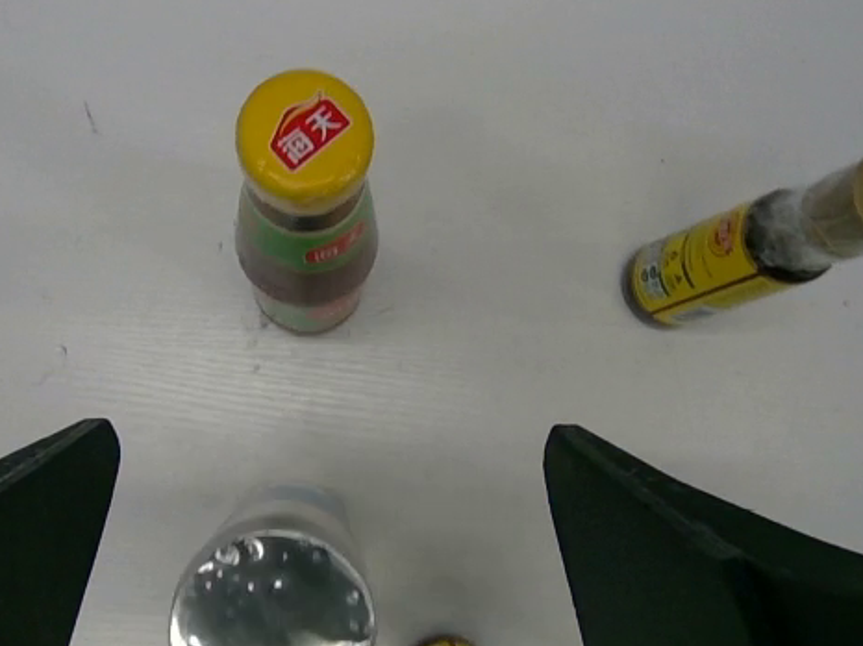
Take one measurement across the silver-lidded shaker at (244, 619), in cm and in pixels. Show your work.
Actual span ≈ 5.4 cm
Endpoints: (171, 640), (365, 585)
Span in pixels = √((365 - 171)² + (640 - 585)²) = 202 px
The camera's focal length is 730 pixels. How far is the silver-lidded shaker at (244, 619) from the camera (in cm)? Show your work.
Depth = focal length · actual span / span in pixels = 730 · 5.4 / 202 = 19.5 cm
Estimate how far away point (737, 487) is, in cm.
36.1
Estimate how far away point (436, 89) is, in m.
0.371
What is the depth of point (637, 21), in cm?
38.3
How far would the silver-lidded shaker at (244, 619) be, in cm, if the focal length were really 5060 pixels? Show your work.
Depth = focal length · actual span / span in pixels = 5060 · 5.4 / 202 = 135.3 cm
